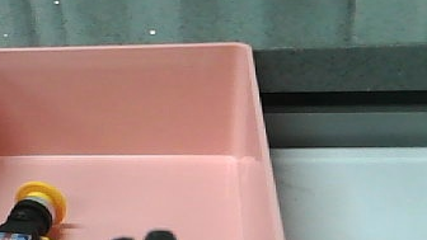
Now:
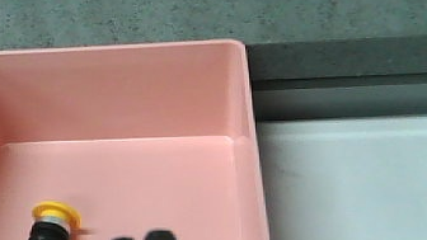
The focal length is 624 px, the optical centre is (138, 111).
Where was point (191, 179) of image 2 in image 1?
[191, 187]
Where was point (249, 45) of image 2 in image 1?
[256, 50]
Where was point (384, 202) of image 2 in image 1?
[403, 213]
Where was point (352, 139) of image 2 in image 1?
[366, 161]
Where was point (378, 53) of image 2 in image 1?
[388, 65]
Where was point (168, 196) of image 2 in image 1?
[165, 200]
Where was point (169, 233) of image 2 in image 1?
on the gripper
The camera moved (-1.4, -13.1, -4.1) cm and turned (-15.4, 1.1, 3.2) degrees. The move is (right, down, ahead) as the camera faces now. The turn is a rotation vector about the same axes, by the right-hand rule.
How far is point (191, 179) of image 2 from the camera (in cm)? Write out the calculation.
Match in image 1: (191, 187)
Lens distortion: small
Without the rotation = (191, 187) rotated by (15.4, -1.1, -3.2) degrees = (179, 16)
Disparity in y = 16 - 179 = -163 px
Pixels from centre = 16 - 111 = -95 px
Depth = (focal length * move down - pixels from centre * move ahead) / disparity = (624 * (-13.1) - (-95) * (-4.1)) / (-163) = (-8174.4 - 389.5) / (-163) = -8563.9 / (-163) = 52.5 cm
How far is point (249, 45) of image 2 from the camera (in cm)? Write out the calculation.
Match in image 1: (256, 50)
Lens distortion: small
Without the rotation = (256, 50) rotated by (15.4, -1.1, -3.2) degrees = (242, -135)
Disparity in y = -135 - 45 = -180 px
Pixels from centre = -135 - 111 = -246 px
Depth = (focal length * move down - pixels from centre * move ahead) / disparity = (624 * (-13.1) - (-246) * (-4.1)) / (-180) = (-8174.4 - 1008.6) / (-180) = -9183 / (-180) = 51.0 cm
